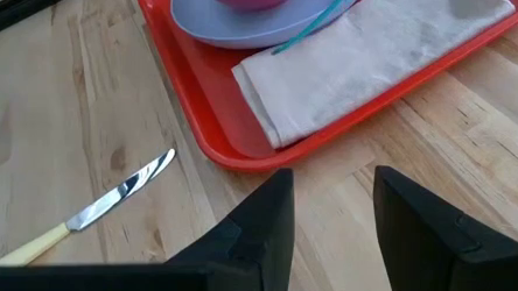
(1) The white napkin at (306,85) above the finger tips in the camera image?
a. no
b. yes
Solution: b
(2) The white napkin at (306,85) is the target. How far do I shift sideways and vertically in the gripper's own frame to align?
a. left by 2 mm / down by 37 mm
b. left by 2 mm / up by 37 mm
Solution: a
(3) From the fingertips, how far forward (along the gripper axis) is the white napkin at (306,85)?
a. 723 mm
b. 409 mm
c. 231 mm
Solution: c
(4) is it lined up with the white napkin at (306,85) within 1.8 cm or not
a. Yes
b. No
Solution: b
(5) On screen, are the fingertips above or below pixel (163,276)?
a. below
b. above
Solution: b
